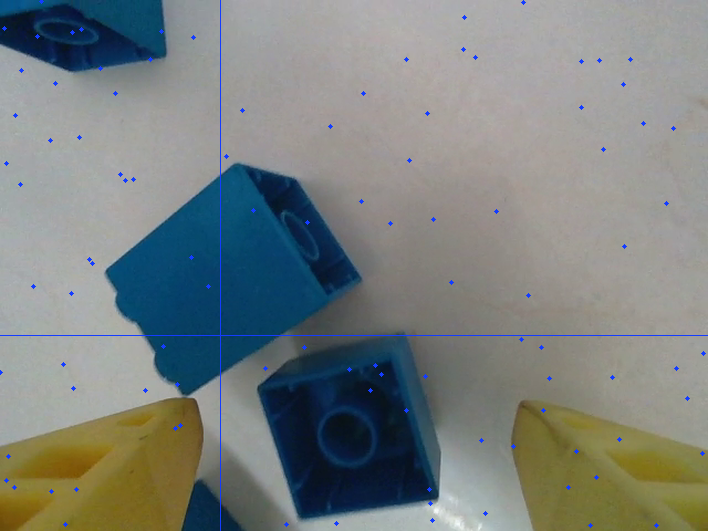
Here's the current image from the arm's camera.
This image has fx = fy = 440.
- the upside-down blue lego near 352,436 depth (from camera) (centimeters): 10
